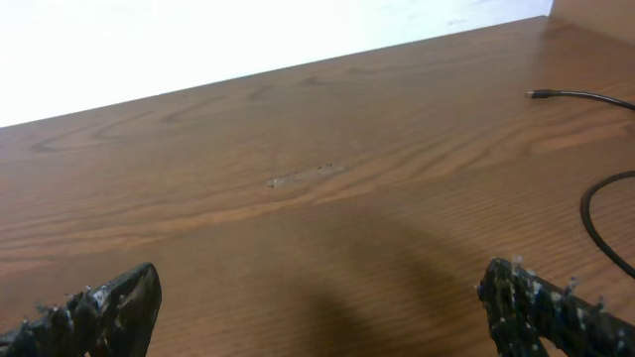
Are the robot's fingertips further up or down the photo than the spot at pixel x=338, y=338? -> The robot's fingertips are further up in the photo.
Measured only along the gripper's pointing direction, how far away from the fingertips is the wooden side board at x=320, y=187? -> Estimated 20.9 centimeters.
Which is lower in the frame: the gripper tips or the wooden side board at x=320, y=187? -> In the frame, the gripper tips appear lower than the wooden side board at x=320, y=187.
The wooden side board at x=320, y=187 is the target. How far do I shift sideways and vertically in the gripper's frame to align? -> Shift 0.5 centimeters right and 6.9 centimeters down.
